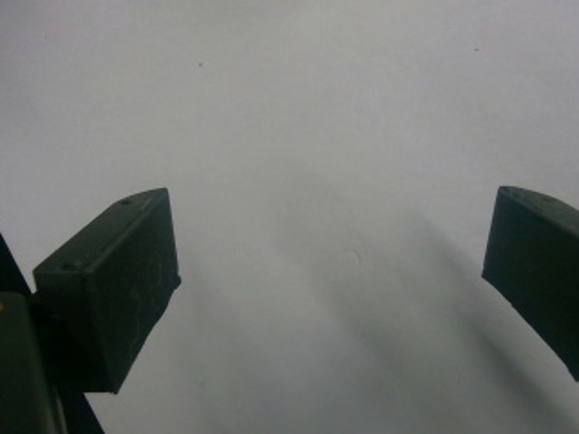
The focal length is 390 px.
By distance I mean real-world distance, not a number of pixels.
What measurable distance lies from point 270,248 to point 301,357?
37mm

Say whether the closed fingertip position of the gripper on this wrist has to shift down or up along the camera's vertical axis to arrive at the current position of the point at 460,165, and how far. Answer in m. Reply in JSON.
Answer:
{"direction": "up", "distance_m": 0.024}

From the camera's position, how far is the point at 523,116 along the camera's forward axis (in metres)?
0.129

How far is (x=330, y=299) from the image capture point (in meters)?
0.127

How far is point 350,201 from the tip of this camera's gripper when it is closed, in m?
0.028

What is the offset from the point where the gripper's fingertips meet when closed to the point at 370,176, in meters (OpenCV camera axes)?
(0.015, -0.021, 0.025)

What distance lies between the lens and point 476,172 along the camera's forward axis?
12.7 centimetres

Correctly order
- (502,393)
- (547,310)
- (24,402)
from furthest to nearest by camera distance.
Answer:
(502,393) > (547,310) > (24,402)

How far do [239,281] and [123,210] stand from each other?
58 millimetres

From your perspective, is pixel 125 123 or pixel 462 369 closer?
pixel 462 369

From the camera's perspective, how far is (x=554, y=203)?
0.256 feet

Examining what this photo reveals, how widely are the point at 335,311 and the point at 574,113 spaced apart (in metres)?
0.102

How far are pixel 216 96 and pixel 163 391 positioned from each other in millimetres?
114

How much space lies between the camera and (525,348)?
0.108 metres

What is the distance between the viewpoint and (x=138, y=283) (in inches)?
3.20

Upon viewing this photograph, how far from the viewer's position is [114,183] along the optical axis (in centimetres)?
16.5

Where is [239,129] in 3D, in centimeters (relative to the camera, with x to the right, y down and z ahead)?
(-2.0, -3.5, 15.7)

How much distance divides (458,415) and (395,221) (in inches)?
2.34

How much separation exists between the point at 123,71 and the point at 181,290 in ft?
0.360

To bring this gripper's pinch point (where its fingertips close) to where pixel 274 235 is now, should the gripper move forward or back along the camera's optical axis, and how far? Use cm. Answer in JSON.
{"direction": "forward", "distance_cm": 2.7}

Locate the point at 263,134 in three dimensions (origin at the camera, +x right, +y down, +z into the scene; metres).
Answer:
(-0.010, -0.032, 0.154)

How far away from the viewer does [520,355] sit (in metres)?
0.108

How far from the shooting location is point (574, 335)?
0.222ft

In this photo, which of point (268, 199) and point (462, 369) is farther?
point (268, 199)

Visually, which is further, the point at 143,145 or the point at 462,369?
the point at 143,145

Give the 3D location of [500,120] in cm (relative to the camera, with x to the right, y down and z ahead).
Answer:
(7.2, -3.3, 13.1)

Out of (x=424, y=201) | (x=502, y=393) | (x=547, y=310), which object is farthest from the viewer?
(x=424, y=201)
